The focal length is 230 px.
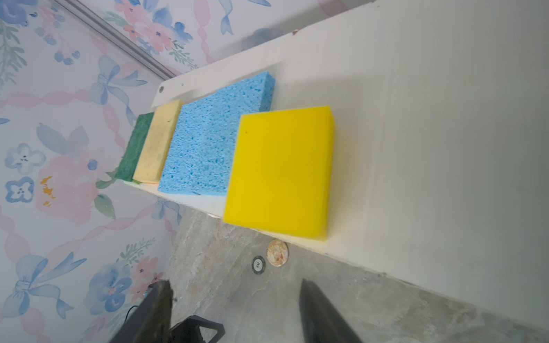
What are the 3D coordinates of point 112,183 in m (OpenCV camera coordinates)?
(-0.505, 0.035, 0.656)

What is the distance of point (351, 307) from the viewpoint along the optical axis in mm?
464

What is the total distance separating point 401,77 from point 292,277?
0.460 m

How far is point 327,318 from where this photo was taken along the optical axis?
7.5 cm

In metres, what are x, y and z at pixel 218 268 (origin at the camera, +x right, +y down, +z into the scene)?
(-0.162, 0.257, 0.653)

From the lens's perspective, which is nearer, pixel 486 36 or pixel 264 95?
pixel 486 36

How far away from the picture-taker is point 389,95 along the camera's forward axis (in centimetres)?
17.7

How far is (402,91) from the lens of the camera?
173 mm

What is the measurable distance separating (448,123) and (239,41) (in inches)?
21.87

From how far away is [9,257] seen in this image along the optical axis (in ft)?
1.537

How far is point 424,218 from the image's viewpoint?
14.5cm

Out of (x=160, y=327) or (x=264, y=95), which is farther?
(x=264, y=95)

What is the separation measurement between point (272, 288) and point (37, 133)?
27.02 inches

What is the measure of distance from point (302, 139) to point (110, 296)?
0.839 metres

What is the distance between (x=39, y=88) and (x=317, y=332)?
78.4 centimetres

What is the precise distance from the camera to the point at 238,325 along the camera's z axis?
56.7cm

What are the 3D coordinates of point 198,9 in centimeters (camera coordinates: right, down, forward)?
(-18.2, -36.2, 51.5)

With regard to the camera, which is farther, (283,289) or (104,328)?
(104,328)

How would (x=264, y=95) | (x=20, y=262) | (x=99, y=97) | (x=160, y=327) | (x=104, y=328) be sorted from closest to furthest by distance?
(x=160, y=327), (x=264, y=95), (x=20, y=262), (x=99, y=97), (x=104, y=328)

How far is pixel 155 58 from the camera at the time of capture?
0.713m

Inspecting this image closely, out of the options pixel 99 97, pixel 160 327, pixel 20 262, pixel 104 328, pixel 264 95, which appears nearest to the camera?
pixel 160 327

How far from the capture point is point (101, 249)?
2.105ft

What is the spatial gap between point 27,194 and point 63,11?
0.471 meters
